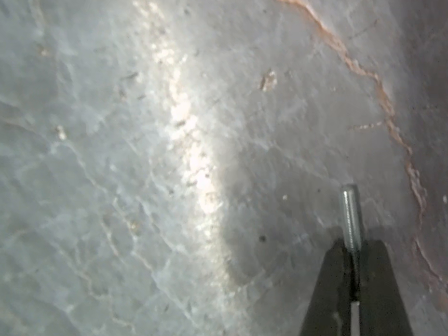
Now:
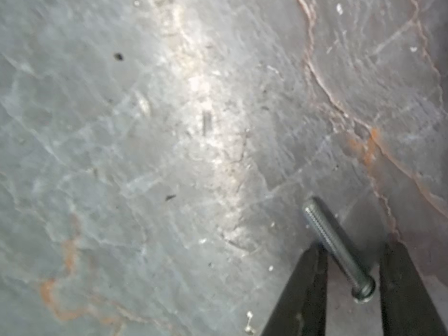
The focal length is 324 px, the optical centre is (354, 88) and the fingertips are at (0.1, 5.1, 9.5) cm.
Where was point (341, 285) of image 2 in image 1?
out of view
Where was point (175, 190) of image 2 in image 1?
out of view
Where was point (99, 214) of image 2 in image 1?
out of view
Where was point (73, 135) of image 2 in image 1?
[210, 303]
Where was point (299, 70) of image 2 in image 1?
[408, 245]
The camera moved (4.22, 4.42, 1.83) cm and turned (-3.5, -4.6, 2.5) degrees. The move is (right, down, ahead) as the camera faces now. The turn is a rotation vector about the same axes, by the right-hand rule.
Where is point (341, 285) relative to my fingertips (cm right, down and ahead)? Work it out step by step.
Match in image 1: out of view, so can't triangulate
Depth by eye ~ 10.3 cm
Right of the camera ~ -0.4 cm
Down from the camera ~ 5.9 cm
Offset = (right, down, depth) - fingertips = (-0.4, 5.9, 10.3) - (0.1, 5.1, 9.5) = (-0.5, 0.8, 0.8) cm
If I closed now, would that point be between the fingertips? maybe
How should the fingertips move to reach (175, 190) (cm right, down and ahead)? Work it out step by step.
Match in image 1: out of view, so can't triangulate
Depth by eye ~ 9.2 cm
Right of the camera ~ -5.1 cm
Down from the camera ~ 2.7 cm
Offset = (right, down, depth) - fingertips = (-5.1, 2.7, 9.2) - (0.1, 5.1, 9.5) = (-5.2, -2.4, -0.3) cm
If I closed now, would that point be between the fingertips? no
